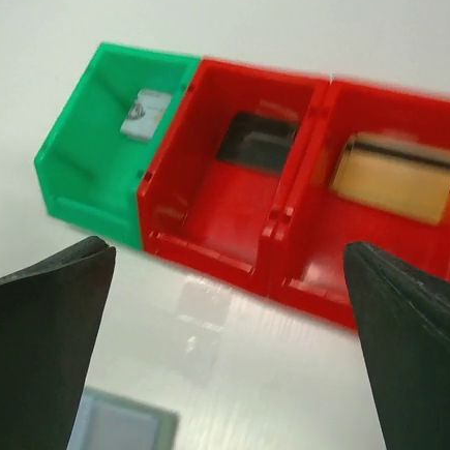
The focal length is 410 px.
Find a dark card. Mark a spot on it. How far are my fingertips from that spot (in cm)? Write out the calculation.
Where the fingertips would meet: at (227, 249), depth ≈ 14.9 cm
Dark card: at (258, 140), depth ≈ 40.0 cm
Forward = object depth − fingertip depth = 40.0 − 14.9 = 25.1 cm
Right of the fingertips ≈ 2.6 cm
Down from the fingertips ≈ -7.6 cm
Straight-line distance = √(forward² + right² + down²) = √(25.1² + 2.6² + (-7.6)²) = 26.4 cm
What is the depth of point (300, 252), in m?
0.33
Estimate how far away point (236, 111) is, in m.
0.40
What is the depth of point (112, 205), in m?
0.43
